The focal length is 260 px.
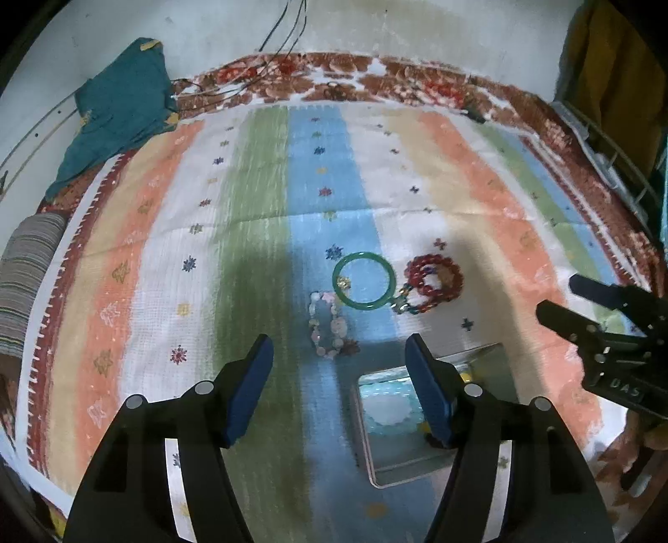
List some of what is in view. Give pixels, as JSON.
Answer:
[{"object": "red bead bracelet", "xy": [436, 280]}, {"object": "pale pink-white bead bracelet", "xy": [328, 323]}, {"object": "metal tin", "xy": [375, 472]}, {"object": "teal cloth", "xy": [117, 109]}, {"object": "metal rack", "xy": [605, 146]}, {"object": "striped cushion", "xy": [25, 284]}]

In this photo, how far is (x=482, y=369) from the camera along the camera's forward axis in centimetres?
21.7

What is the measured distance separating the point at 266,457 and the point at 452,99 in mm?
967

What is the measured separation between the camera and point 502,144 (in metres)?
0.539

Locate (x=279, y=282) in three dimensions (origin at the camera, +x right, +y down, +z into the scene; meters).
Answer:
(-0.068, 0.008, 0.289)

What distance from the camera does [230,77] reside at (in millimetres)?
597

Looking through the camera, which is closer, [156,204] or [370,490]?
[370,490]

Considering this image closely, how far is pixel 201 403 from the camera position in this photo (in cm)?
6.6

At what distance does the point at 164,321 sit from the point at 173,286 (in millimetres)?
47

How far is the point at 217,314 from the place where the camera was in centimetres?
26.1

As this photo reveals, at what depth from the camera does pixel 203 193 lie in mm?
360

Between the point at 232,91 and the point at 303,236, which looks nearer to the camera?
the point at 303,236

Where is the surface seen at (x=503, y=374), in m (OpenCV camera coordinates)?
(0.152, 0.091, 0.188)

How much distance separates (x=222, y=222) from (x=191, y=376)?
20.9 centimetres

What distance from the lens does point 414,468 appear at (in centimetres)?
16.8

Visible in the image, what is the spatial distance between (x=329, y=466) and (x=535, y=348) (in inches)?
11.40

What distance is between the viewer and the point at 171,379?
0.701ft

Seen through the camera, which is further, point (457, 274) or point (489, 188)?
point (489, 188)
